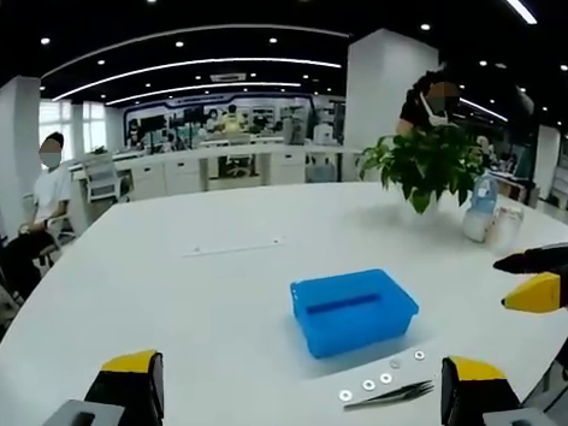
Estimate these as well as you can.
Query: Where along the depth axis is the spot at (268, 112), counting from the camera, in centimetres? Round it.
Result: About 493 centimetres from the camera.
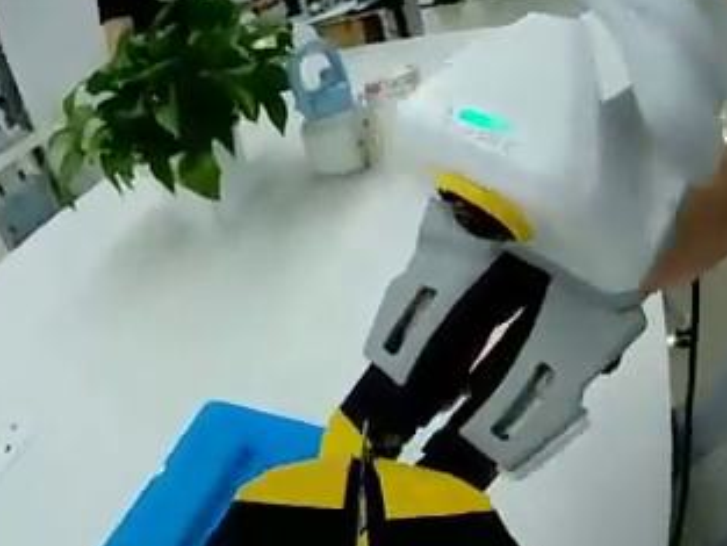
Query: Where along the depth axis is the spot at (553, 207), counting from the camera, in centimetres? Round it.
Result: About 10 centimetres from the camera.
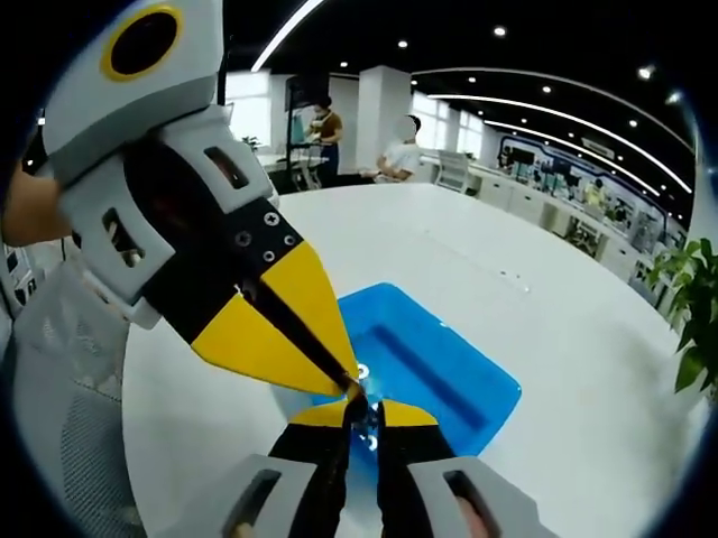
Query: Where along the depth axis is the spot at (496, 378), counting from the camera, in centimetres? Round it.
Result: About 16 centimetres from the camera.
